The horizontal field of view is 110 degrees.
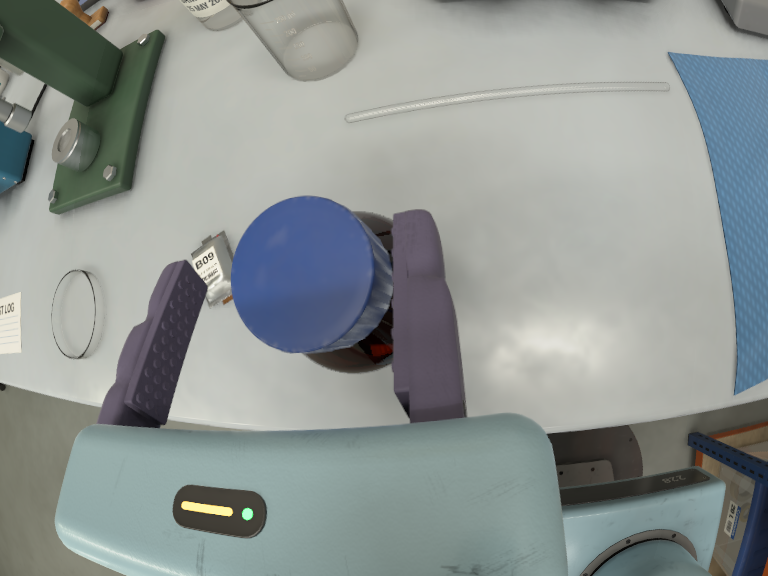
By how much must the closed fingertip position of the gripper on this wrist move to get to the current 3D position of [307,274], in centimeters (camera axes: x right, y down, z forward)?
(-2.6, 1.2, -0.5)

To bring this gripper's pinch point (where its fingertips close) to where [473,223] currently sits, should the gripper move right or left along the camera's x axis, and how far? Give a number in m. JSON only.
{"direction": "right", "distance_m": 0.053}

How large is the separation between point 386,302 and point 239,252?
0.050m

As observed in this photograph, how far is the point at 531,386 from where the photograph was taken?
8.93 inches

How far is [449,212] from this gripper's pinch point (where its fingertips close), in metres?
0.141

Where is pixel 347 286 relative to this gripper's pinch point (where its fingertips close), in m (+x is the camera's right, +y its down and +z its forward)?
(-0.014, 0.016, -0.008)

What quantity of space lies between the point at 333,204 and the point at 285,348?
0.044 metres

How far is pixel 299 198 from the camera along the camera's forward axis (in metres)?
0.117

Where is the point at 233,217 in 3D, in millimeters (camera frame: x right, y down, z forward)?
(-114, -54, 286)

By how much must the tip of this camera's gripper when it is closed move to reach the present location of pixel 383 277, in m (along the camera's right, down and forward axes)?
(-0.004, 0.013, 0.004)

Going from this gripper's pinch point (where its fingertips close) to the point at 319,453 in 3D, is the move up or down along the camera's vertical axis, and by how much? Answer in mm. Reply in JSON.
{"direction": "down", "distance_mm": 42}

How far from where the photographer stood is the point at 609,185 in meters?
0.228

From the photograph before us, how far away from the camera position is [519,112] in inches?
9.70

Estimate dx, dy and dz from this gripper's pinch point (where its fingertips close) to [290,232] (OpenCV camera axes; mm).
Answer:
(-32, 0, -2)

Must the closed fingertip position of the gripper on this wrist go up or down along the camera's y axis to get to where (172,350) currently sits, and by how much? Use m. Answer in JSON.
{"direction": "down", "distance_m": 0.036}

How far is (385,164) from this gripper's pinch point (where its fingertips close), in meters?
0.161

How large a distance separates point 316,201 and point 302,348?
0.141 ft

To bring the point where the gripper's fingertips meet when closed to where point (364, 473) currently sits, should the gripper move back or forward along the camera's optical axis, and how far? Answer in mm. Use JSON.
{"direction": "back", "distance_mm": 64}

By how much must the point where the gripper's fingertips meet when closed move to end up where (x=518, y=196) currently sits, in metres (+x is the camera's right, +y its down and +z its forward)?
(0.082, -0.042, 0.123)

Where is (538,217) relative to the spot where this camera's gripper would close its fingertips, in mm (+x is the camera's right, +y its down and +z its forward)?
(94, -28, 119)
